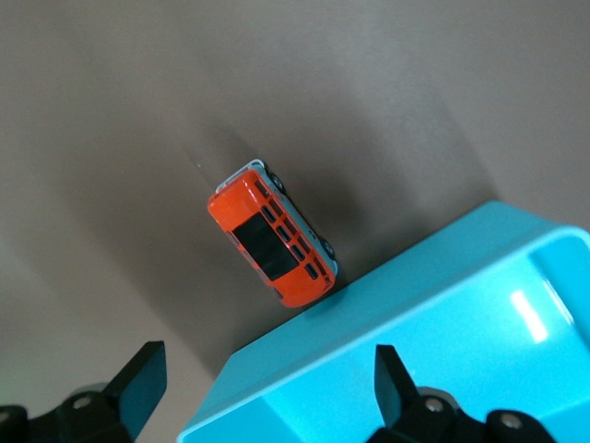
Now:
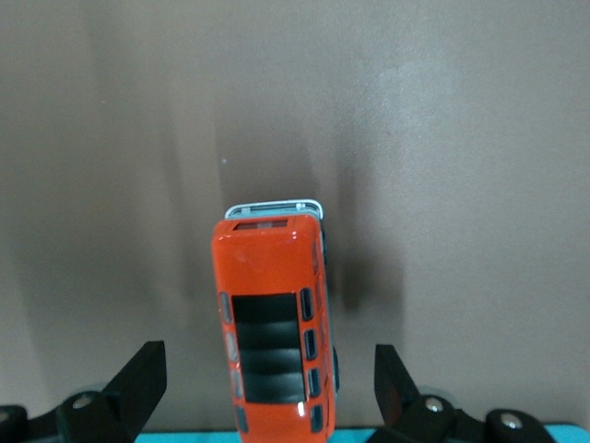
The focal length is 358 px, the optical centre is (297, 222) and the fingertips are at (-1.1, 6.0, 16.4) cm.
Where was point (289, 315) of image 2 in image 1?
[262, 223]
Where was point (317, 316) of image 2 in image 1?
[280, 218]
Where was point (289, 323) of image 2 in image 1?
[265, 227]
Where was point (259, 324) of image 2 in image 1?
[251, 236]
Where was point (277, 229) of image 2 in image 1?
[233, 185]
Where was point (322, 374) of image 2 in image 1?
[302, 247]
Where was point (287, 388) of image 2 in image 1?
[284, 261]
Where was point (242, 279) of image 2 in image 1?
[232, 218]
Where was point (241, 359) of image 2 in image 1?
[253, 258]
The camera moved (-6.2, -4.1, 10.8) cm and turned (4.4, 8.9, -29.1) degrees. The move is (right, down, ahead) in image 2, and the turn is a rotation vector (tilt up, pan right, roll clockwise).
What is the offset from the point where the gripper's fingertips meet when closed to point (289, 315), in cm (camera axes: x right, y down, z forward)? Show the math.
Same point in image 1: (262, 223)
Lens distortion: small
Without the rotation = (262, 223) rotated by (-4.4, -8.9, 29.1) degrees = (204, 218)
Disparity in y = 218 - 315 = -97 px
Pixels from centre = 218 - 222 = -4 px
Depth = (focal length * move down - pixels from centre * move ahead) / disparity = (358 * (-4.1) - (-4) * 10.8) / (-97) = (-1467.8 - (-43.2)) / (-97) = -1424.6 / (-97) = 14.7 cm
Right of the camera = (x - centre x) * depth / focal length = (289 - 297) * 14.7 / 358 = -0.3 cm
Down from the camera = (y - centre y) * depth / focal length = (315 - 222) * 14.7 / 358 = 3.8 cm
From the fingertips = (right, down, depth) - fingertips = (-0.3, 3.8, 14.7) - (-1.1, 6.0, 16.4) = (0.8, -2.2, -1.7) cm
If I closed now, would that point be between the fingertips? no
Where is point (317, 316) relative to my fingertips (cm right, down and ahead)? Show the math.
Same point in image 1: (280, 218)
Lens distortion: small
Without the rotation = (280, 218) rotated by (-4.4, -8.9, 29.1) degrees = (223, 223)
Disparity in x = 223 - 317 = -94 px
Pixels from centre = 223 - 297 = -74 px
Depth = (focal length * move right - pixels from centre * move ahead) / disparity = (358 * (-6.2) - (-74) * 10.8) / (-94) = (-2219.6 - (-799.2)) / (-94) = -1420.4 / (-94) = 15.1 cm
Right of the camera = (x - centre x) * depth / focal length = (317 - 297) * 15.1 / 358 = 0.8 cm
Down from the camera = (y - centre y) * depth / focal length = (316 - 222) * 15.1 / 358 = 4.0 cm
From the fingertips = (right, down, depth) - fingertips = (0.8, 4.0, 15.1) - (-1.1, 6.0, 16.4) = (1.9, -2.0, -1.3) cm
If I closed now, would that point be between the fingertips? no
